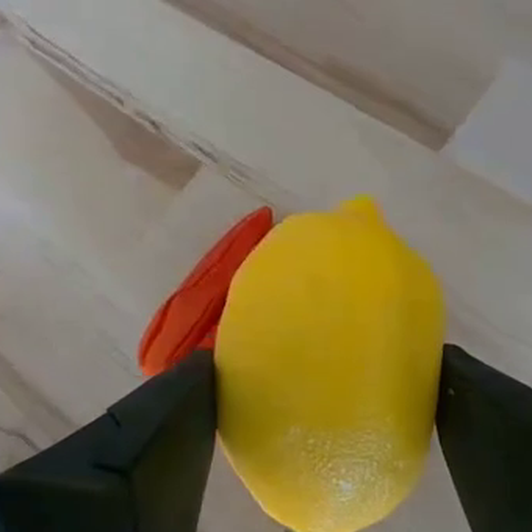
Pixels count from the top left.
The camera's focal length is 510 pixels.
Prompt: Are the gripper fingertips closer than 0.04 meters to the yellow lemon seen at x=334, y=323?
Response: Yep

